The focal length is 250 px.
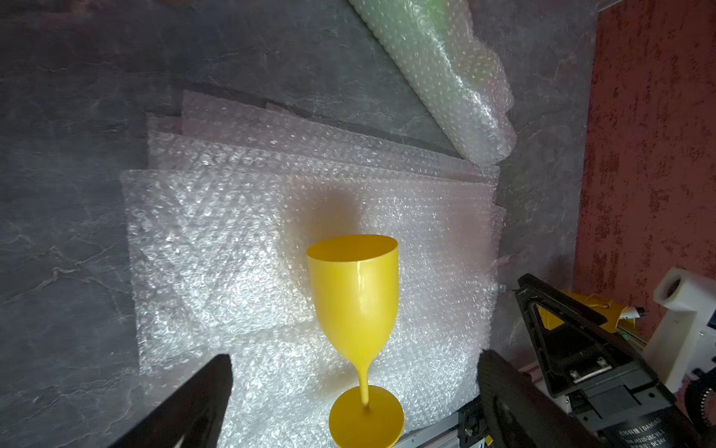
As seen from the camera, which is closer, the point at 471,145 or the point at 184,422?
the point at 184,422

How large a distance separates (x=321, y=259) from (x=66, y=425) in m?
0.232

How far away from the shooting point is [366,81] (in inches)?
11.54

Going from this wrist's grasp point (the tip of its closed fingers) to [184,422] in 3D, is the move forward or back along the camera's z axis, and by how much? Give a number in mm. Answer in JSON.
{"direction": "back", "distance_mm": 26}

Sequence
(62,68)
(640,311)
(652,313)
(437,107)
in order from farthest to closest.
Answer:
(652,313), (640,311), (437,107), (62,68)

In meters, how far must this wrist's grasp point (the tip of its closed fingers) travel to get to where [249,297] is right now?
0.163

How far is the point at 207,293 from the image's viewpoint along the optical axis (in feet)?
0.692

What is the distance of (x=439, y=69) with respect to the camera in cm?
25.8

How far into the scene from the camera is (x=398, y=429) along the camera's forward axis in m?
0.232

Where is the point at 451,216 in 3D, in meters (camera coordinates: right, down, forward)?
(0.129, -0.007, 0.335)

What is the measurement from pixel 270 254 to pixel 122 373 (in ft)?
0.483

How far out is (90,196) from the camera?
7.49 inches

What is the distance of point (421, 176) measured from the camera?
313 millimetres

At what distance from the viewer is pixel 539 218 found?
1.616 ft

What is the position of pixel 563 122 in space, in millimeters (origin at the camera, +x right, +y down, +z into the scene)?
(420, -188, 506)

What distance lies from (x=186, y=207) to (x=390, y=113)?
239 mm

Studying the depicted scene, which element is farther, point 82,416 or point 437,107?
point 437,107

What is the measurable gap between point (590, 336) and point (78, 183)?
1.352ft

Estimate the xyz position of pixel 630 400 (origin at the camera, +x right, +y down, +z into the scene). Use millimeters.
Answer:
(202, 122, 183)

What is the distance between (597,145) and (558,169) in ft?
0.551

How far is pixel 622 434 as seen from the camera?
197mm

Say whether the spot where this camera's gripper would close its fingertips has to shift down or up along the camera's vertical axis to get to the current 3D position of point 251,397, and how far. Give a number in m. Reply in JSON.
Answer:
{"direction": "down", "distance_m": 0.104}

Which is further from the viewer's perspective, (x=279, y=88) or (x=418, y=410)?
(x=418, y=410)

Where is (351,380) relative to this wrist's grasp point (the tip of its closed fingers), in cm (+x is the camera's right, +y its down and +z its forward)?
(-0.5, 12.0, 19.4)

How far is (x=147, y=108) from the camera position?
7.99 inches

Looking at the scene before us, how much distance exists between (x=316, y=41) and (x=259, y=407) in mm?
348

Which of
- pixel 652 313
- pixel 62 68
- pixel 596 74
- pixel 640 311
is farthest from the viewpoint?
pixel 596 74
